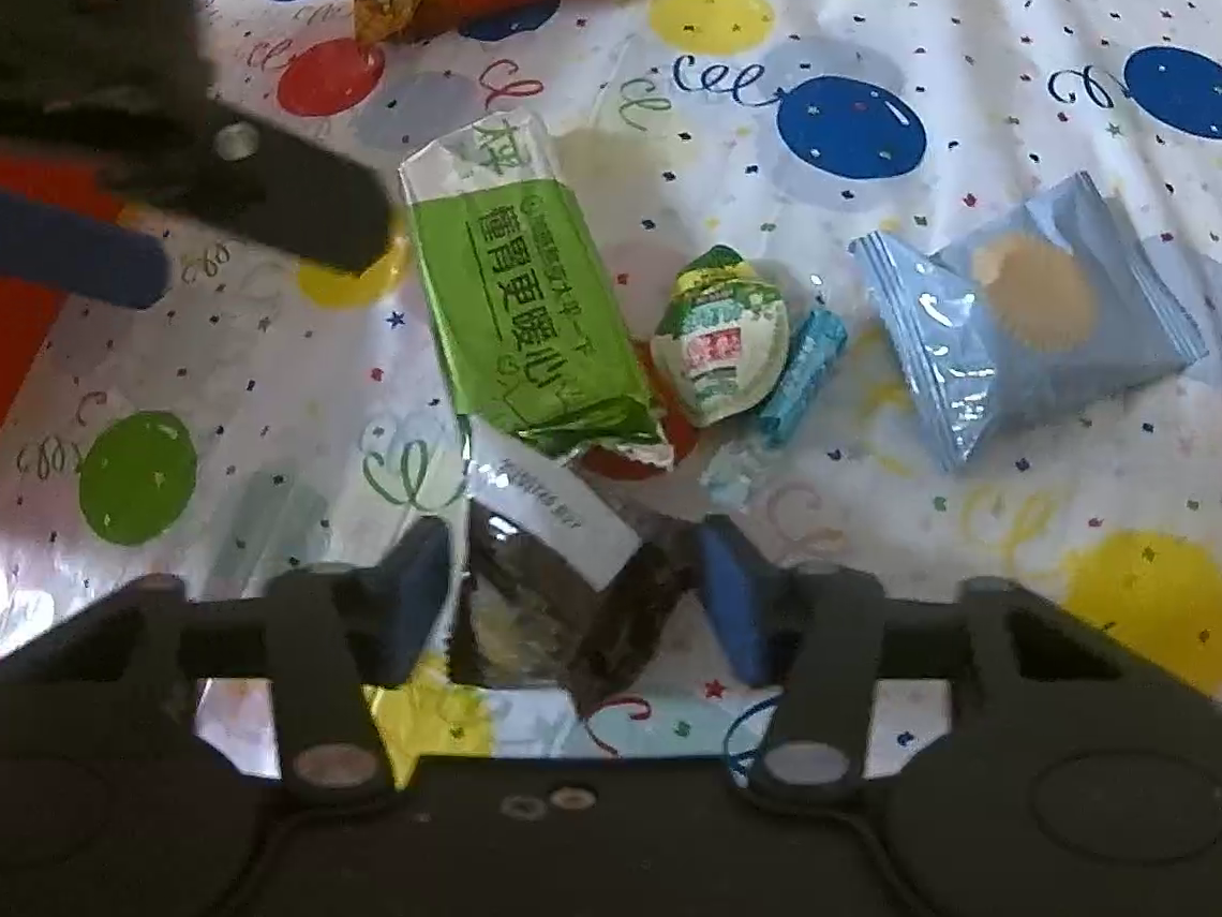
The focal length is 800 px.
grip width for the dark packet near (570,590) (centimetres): 3.6
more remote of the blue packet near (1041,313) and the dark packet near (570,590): blue packet
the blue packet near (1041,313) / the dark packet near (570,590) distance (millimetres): 125
